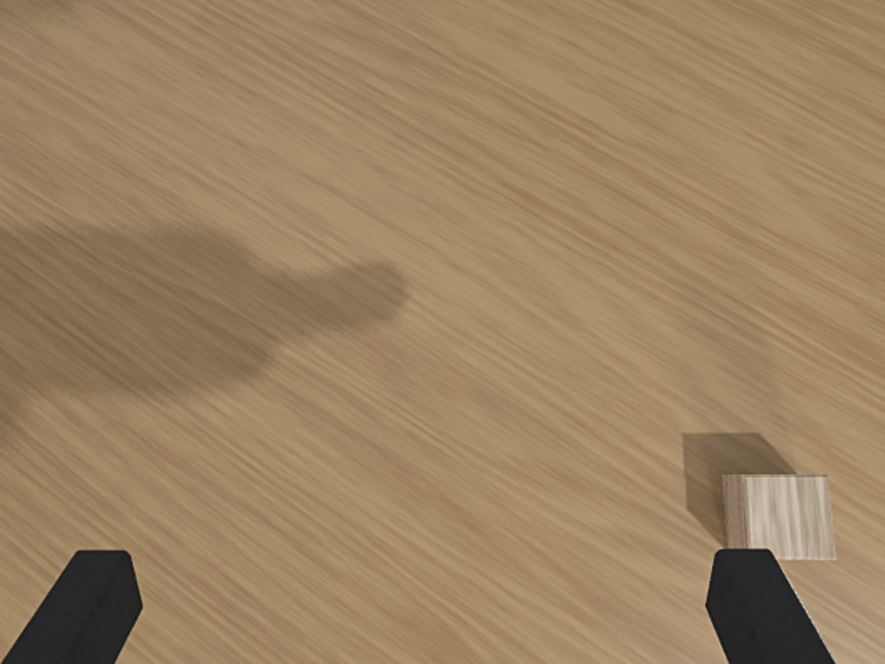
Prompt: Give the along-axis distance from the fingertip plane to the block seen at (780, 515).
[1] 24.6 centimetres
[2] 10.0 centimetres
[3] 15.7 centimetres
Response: 2

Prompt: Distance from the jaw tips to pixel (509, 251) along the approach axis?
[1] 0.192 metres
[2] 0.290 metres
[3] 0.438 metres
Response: 1

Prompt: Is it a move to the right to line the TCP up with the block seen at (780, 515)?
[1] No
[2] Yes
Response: 2

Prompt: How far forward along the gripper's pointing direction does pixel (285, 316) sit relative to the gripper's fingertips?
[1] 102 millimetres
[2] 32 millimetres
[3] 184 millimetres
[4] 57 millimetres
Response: 3

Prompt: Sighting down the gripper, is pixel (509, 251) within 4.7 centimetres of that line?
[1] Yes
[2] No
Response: 1

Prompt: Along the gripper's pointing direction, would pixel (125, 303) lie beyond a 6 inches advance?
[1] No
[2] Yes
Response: 2

